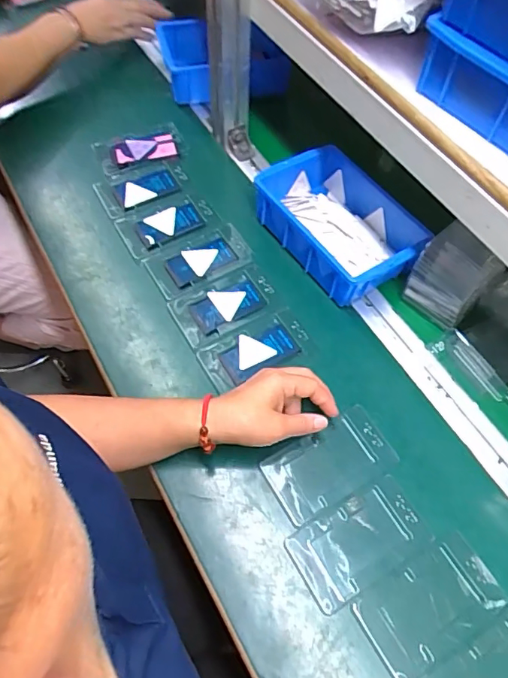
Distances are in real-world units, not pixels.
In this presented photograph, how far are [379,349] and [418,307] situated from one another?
0.082 metres

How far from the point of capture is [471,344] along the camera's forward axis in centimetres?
58.8

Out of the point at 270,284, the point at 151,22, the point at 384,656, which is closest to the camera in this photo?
the point at 384,656

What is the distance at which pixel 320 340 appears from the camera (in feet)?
1.927

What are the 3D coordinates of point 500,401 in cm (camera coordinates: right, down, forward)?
(27.1, 6.8, 55.0)

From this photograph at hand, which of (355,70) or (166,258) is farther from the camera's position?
(166,258)

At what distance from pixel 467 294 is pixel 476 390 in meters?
0.111

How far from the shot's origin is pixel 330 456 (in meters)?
0.521

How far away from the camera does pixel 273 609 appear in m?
0.453

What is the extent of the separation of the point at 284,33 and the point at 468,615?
0.617m

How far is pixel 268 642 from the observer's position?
1.439 feet

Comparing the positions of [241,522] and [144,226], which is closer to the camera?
[241,522]

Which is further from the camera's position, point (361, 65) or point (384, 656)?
point (361, 65)

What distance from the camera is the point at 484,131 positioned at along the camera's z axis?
43.5 cm

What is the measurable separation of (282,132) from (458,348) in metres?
0.542

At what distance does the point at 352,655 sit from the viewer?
43.7 cm

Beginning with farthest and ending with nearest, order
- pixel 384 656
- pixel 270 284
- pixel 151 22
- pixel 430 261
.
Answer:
pixel 151 22, pixel 270 284, pixel 430 261, pixel 384 656

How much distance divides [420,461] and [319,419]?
0.118 m

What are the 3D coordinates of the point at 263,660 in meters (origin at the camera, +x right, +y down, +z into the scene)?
(0.008, 0.277, 0.432)

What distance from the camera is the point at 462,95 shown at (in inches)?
17.02

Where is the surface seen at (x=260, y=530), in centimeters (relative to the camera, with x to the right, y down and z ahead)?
(0.6, 18.6, 48.7)

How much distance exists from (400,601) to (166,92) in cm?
81.2

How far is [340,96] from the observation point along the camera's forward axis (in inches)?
20.56
